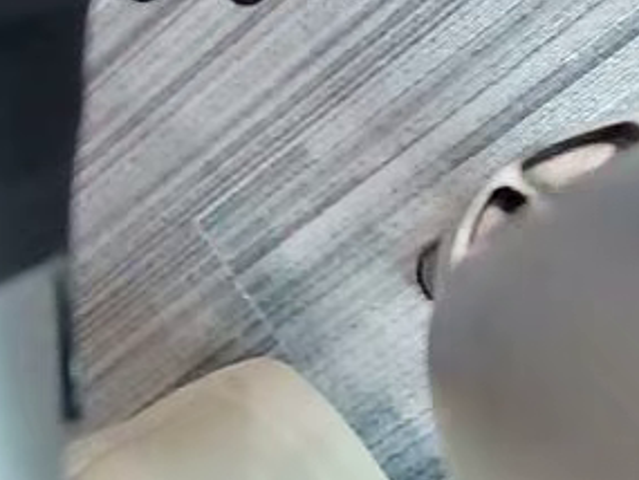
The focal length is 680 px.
how about the point at (x=389, y=353), is it farther than 20 centimetres from the camera
Yes or no?
Answer: yes
Okay, the point at (x=63, y=364) versus the point at (x=566, y=32): which one's closer to the camera?
Answer: the point at (x=63, y=364)
Compute the depth of the point at (x=61, y=277) in camera coordinates. Say it as you would aloud.
Answer: eight centimetres
